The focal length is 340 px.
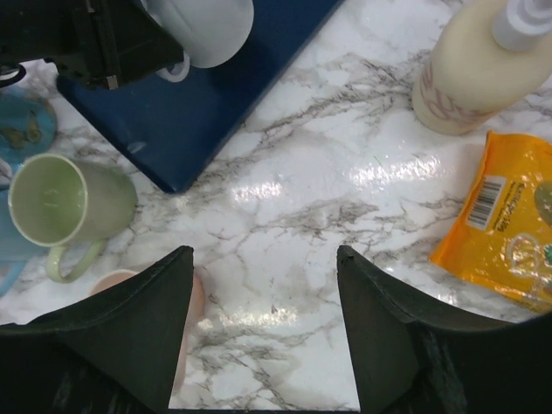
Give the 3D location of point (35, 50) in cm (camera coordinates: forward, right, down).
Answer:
(20.8, -14.7, -9.6)

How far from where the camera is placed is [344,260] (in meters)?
0.132

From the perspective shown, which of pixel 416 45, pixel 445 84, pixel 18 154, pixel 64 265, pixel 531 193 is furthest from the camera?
pixel 64 265

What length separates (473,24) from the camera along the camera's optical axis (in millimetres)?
223

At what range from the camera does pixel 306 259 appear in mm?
365

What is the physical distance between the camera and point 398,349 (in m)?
0.073

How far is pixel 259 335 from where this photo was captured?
37.3 cm

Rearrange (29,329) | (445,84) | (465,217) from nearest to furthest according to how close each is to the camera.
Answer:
(29,329) < (445,84) < (465,217)

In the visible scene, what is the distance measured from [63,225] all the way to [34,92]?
0.630 feet

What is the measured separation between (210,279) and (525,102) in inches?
14.49

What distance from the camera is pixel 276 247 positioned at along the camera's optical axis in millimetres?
371

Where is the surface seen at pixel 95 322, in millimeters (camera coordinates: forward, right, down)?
(71, -38, 24)

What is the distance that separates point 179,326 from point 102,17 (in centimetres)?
20.7

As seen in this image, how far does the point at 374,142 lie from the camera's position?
1.160 feet

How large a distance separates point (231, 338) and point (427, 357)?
0.349 meters

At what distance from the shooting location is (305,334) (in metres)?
0.364

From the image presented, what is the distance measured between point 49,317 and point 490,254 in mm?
310

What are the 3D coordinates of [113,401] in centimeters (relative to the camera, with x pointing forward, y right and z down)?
(7.7, -3.7, 4.4)

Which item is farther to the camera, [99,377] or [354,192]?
[354,192]

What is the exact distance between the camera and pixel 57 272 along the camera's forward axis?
332 millimetres

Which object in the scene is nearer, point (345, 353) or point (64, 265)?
point (345, 353)

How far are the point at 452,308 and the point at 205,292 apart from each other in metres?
0.335

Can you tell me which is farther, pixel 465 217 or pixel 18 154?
pixel 18 154
